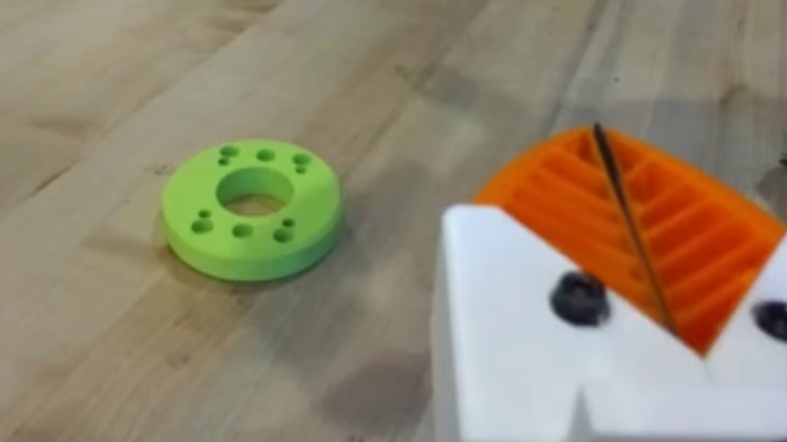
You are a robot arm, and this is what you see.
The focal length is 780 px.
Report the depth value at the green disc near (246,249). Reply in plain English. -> Relative to the camera, the green disc near (246,249) sits at a depth of 35.7 cm.
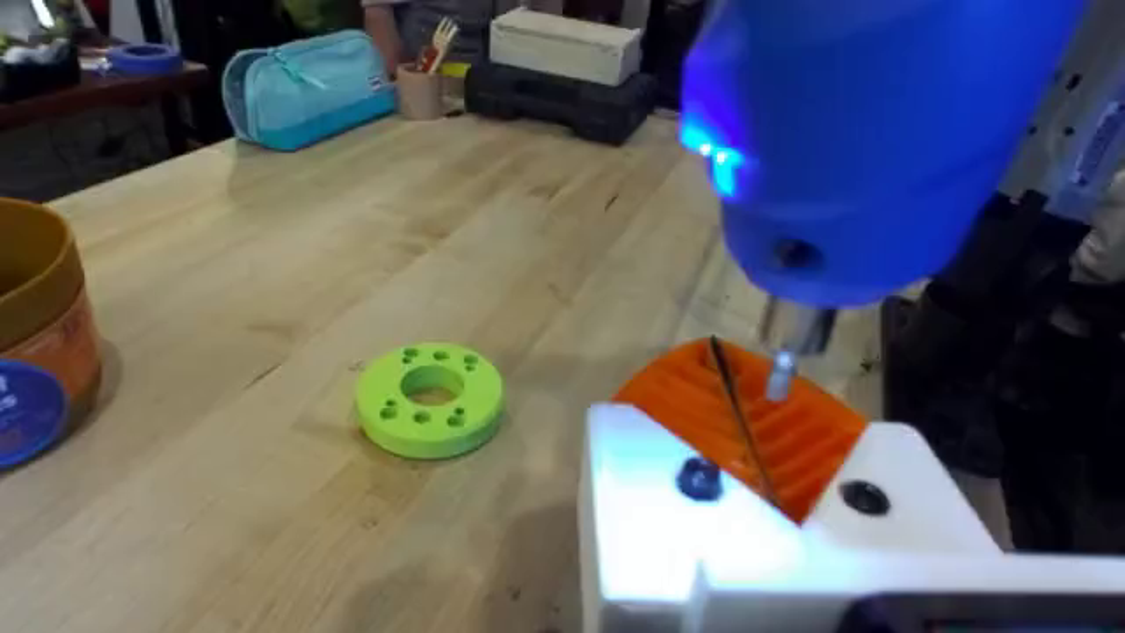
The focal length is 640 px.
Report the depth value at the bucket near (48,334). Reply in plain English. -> Relative to the camera, the bucket near (48,334) sits at a depth of 31.6 cm.
